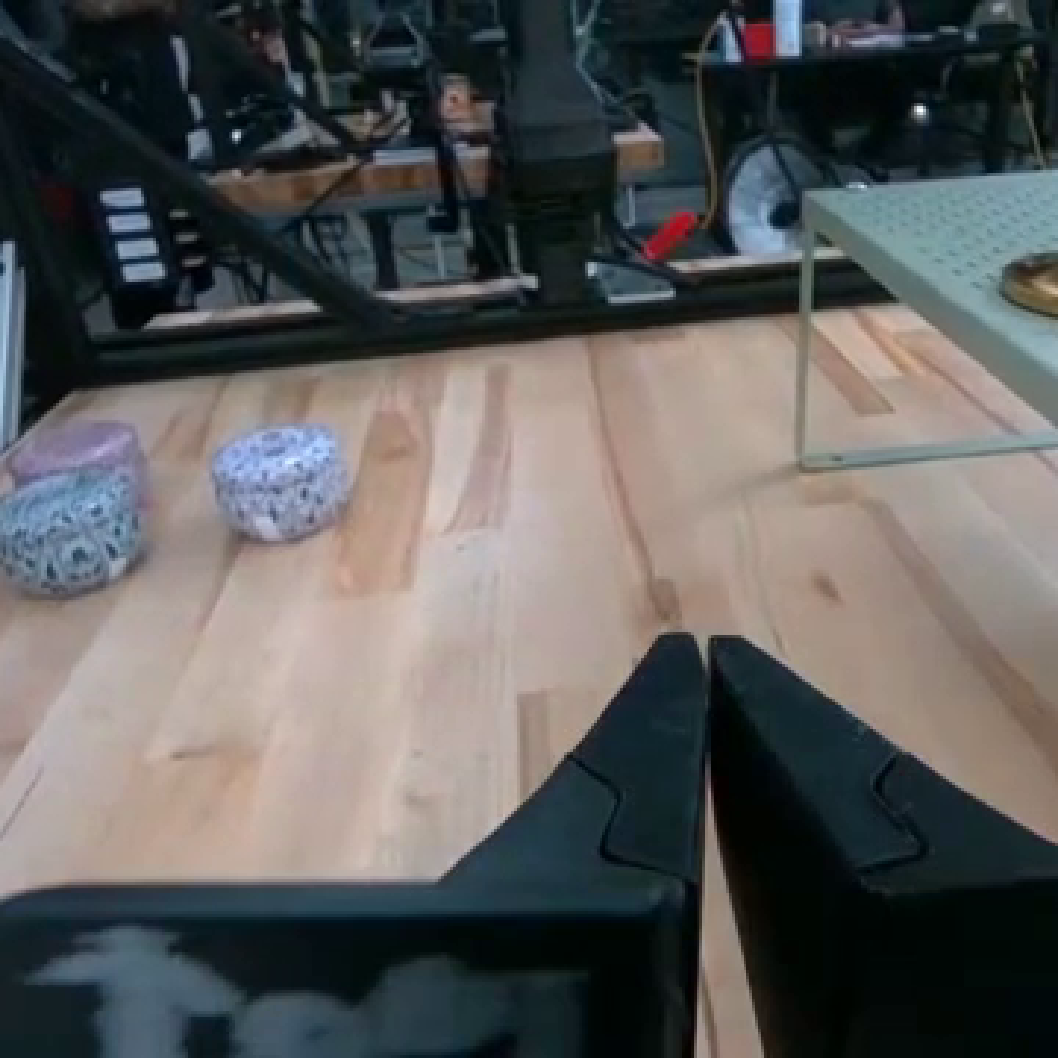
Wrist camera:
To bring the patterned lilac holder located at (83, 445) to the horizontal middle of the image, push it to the right.
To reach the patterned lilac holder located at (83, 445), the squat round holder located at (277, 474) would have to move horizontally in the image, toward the left.
